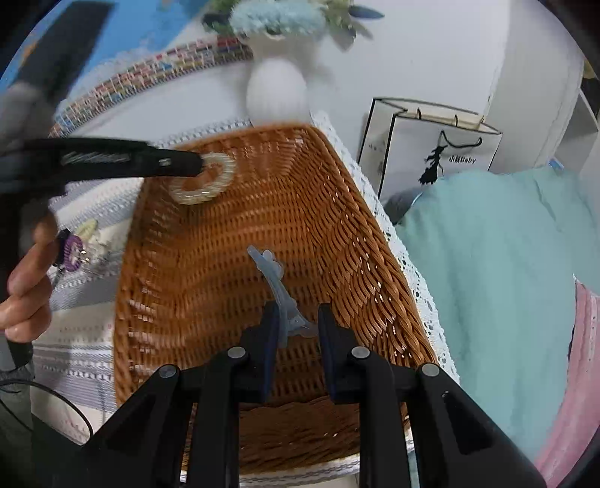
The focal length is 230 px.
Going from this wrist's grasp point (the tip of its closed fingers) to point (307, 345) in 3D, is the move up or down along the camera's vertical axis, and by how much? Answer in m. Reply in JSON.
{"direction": "down", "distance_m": 0.034}

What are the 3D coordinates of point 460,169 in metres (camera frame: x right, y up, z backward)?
(0.372, 0.186, -0.415)

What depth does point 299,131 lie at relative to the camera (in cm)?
23.2

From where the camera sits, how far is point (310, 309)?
0.17 meters

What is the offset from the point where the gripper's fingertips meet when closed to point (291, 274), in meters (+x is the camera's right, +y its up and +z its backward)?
(-0.007, 0.016, -0.061)

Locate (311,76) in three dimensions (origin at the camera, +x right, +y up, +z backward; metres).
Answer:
(0.020, 0.304, -0.321)

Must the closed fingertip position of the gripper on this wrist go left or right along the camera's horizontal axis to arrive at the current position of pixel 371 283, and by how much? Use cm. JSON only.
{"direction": "right", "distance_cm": 4.6}

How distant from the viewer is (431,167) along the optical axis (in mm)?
412

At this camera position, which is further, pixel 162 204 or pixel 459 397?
pixel 162 204

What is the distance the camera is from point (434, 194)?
0.704ft

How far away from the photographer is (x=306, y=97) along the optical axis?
274 mm

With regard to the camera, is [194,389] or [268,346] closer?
[194,389]

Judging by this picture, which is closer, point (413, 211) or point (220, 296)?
point (220, 296)

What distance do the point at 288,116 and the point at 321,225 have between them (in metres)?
0.18

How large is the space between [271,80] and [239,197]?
0.534ft

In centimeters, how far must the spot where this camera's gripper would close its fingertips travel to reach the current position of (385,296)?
5.3

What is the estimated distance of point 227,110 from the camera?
34.7 cm

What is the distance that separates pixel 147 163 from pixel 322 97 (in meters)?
0.39

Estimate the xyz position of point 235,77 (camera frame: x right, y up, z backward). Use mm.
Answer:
(-108, 290, -299)

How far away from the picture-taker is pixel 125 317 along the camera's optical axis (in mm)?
118

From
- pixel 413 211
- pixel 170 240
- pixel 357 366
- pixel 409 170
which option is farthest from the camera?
pixel 409 170

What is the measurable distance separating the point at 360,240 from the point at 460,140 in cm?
38.7

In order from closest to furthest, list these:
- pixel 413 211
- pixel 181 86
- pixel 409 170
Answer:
pixel 413 211 → pixel 181 86 → pixel 409 170

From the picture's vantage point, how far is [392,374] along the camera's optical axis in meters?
0.07

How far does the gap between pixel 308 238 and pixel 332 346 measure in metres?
0.14

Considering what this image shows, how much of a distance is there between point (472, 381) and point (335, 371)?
0.654 ft

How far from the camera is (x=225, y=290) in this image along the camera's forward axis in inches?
7.04
